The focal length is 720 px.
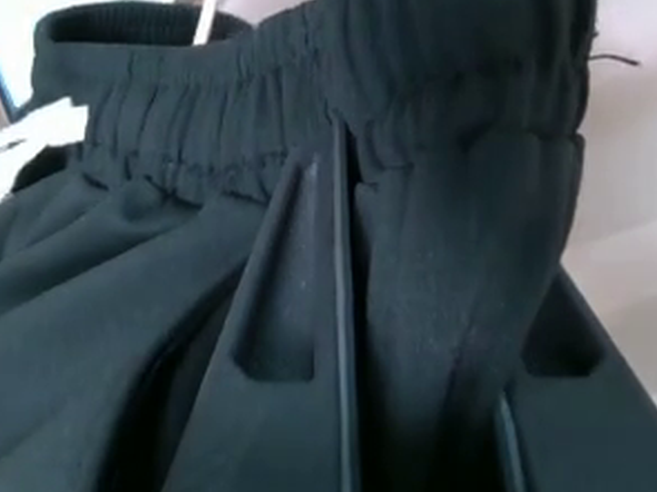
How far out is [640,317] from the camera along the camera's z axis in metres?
0.677

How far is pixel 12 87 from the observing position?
1263mm

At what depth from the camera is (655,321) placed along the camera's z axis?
66.2 centimetres

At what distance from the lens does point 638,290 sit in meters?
0.669

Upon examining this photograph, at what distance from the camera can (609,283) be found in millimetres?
689
